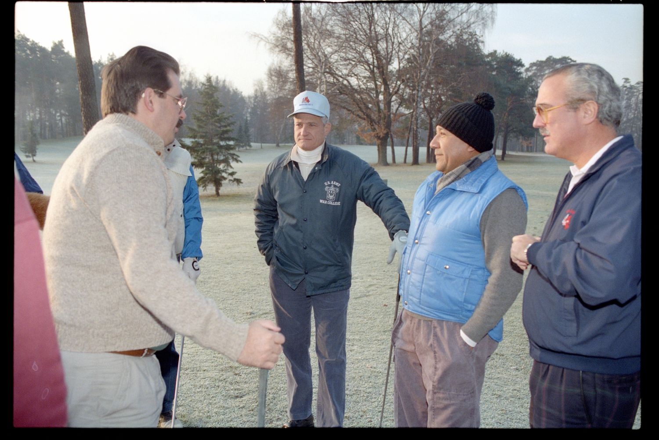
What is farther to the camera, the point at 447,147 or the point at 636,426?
the point at 636,426

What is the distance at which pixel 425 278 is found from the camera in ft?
7.68

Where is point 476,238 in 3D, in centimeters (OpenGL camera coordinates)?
(66, -8, -224)

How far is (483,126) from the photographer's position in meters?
2.38

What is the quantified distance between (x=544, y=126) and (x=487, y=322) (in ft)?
2.82

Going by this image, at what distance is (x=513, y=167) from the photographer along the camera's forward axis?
29.4 m

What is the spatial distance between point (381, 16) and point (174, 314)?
24858 millimetres

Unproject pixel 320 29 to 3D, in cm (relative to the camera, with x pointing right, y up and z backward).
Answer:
(-39, 869, -2275)

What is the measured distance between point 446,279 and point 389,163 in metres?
33.9

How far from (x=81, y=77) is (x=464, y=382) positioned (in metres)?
6.34

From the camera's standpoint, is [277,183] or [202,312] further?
[277,183]

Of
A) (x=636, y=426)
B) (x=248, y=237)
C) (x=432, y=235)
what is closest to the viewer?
(x=432, y=235)

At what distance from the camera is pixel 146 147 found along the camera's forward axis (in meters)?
1.60

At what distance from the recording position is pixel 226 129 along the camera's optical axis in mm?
18625

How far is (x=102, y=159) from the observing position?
151cm

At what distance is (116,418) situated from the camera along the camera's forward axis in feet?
5.52

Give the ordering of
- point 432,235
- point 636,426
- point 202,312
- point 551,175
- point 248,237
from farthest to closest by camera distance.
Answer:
point 551,175 → point 248,237 → point 636,426 → point 432,235 → point 202,312

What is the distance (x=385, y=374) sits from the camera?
390 cm

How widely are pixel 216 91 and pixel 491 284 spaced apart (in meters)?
17.7

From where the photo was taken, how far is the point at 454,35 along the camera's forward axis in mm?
25188

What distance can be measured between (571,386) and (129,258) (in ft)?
5.30

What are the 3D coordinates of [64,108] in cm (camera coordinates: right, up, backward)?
(-1345, 567, -2538)

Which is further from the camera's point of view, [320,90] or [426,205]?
[320,90]
